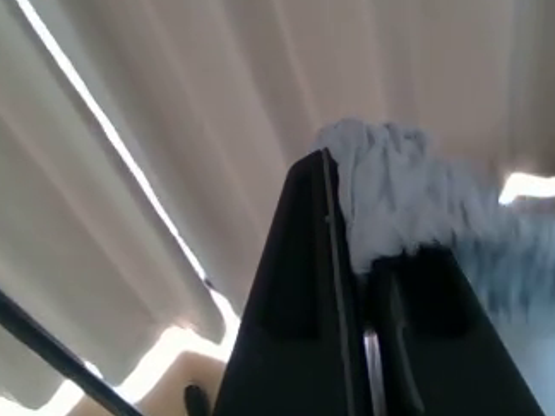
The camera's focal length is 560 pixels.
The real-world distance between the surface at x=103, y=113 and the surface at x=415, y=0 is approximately 481 millimeters.
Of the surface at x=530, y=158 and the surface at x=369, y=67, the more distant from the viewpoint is the surface at x=530, y=158.
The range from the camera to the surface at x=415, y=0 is 811 millimeters.
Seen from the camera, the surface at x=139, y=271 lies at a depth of 1021 millimeters.
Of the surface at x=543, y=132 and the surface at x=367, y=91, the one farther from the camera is the surface at x=543, y=132.
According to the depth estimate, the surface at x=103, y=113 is 784 millimeters from the camera.
